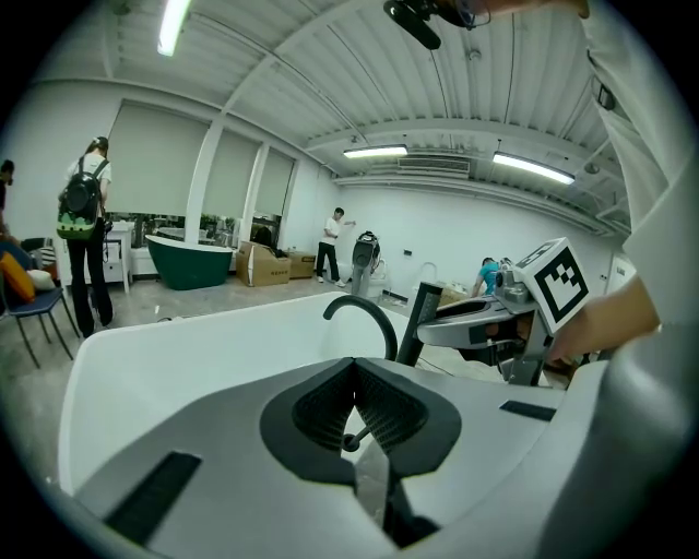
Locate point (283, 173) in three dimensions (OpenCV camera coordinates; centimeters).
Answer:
(-137.6, -214.2, 288.3)

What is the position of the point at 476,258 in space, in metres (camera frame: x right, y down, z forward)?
(2.324, -0.369, 2.613)

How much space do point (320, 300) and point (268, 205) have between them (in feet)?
9.263

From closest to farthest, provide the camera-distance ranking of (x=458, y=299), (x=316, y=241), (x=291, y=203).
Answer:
(x=458, y=299) → (x=291, y=203) → (x=316, y=241)

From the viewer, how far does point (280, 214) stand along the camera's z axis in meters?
3.185

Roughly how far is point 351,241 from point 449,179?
2.461 m

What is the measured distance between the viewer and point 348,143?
253.4cm

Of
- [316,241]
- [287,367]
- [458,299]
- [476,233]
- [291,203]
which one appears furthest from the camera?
[316,241]

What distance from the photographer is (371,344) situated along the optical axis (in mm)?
1043

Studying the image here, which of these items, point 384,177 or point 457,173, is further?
point 384,177

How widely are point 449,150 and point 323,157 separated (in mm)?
2500

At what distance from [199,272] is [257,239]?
1.413 meters

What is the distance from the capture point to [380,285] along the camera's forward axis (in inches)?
124.93

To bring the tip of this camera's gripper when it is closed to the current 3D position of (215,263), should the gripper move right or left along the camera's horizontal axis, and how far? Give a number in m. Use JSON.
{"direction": "left", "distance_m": 1.851}

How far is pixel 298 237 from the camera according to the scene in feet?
11.634

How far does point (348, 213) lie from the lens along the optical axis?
3.929 metres

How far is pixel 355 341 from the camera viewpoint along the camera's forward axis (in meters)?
1.090

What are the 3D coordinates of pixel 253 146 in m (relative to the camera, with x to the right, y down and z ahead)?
(-1.729, -2.342, 2.215)

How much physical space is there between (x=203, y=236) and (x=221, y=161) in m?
1.271

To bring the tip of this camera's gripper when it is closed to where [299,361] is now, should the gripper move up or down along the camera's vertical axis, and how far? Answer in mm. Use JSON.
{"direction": "down", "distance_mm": 477}

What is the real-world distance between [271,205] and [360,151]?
6.480 feet

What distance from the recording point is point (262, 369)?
73.5 cm

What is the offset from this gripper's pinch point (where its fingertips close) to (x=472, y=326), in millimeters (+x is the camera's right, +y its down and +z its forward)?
(108, -7, 23)

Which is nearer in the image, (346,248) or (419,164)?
(419,164)

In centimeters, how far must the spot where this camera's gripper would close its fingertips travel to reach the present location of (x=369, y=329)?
101.5

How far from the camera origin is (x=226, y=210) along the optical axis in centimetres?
232.1
